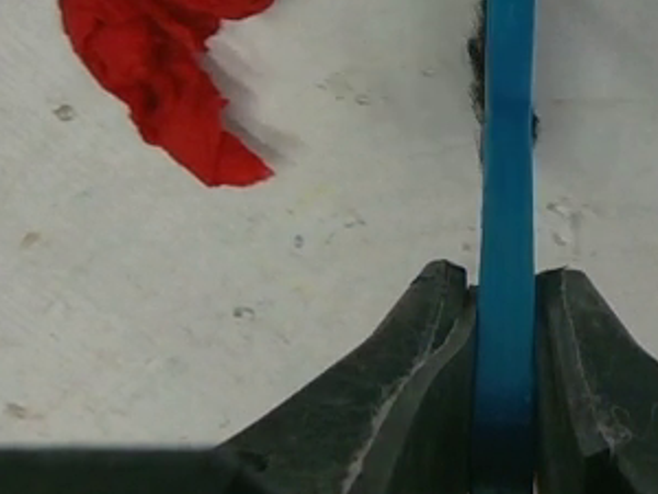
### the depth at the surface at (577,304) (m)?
Around 0.112 metres.

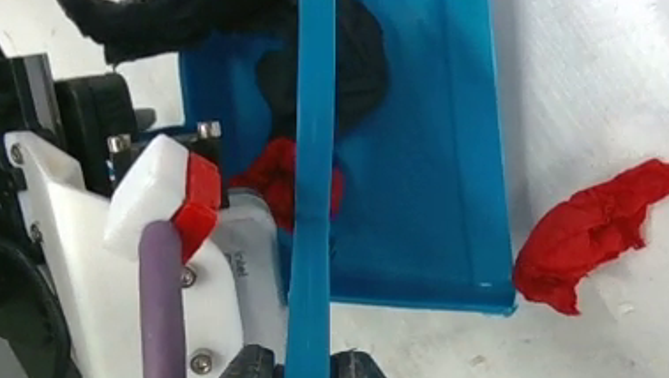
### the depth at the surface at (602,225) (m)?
Around 0.257 metres.

